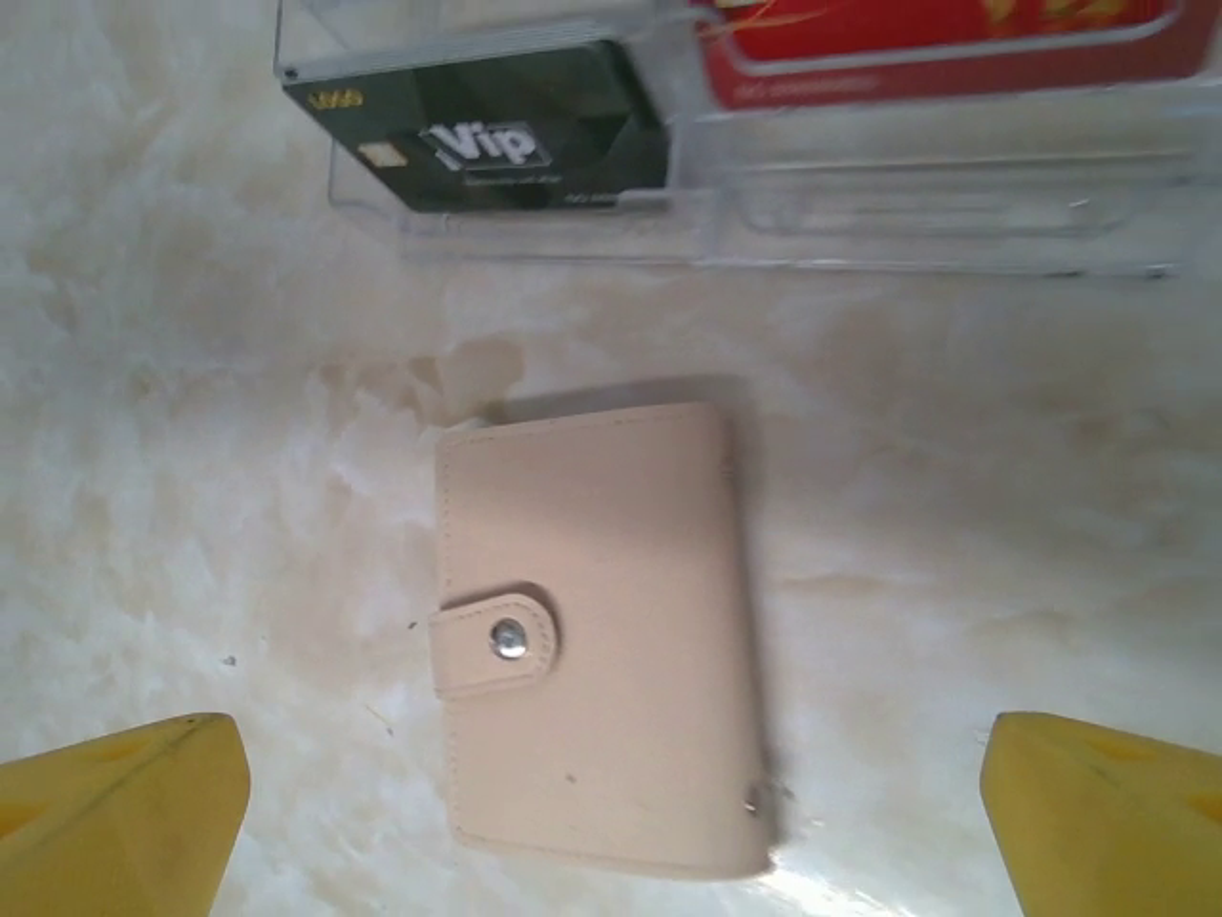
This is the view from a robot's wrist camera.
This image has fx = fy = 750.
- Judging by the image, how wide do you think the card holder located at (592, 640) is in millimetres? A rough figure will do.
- 80 millimeters.
